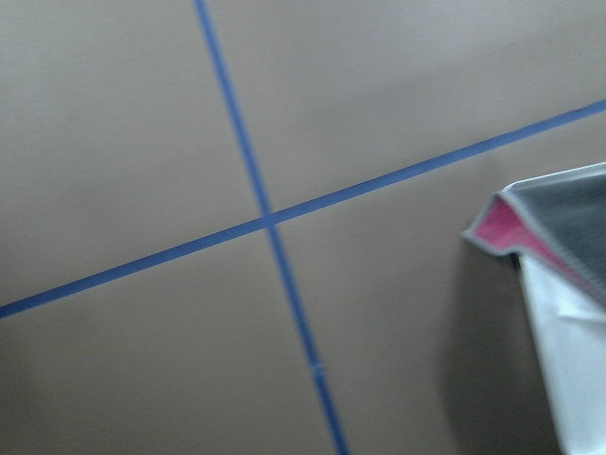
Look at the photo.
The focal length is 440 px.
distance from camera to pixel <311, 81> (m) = 0.398
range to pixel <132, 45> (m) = 0.399
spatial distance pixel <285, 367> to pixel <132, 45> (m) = 0.317
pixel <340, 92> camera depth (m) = 0.397
